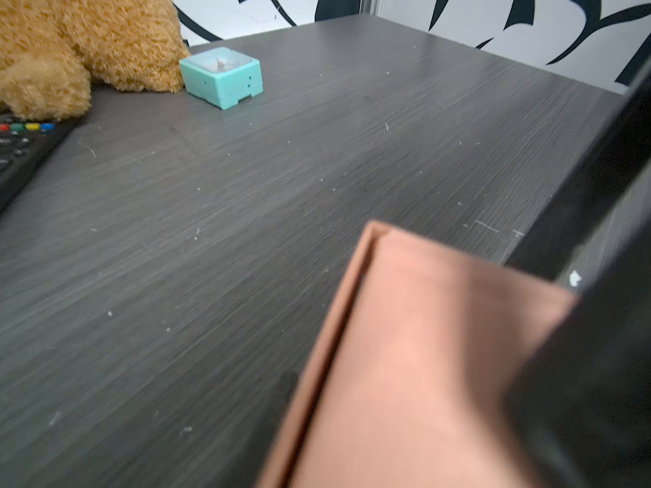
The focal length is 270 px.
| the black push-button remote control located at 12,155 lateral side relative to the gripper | Left. |
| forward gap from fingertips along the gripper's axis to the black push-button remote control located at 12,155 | 13 cm. |
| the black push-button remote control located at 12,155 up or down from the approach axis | Up. |
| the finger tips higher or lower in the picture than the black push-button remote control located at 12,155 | Lower. |
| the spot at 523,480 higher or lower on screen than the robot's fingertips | Lower. |
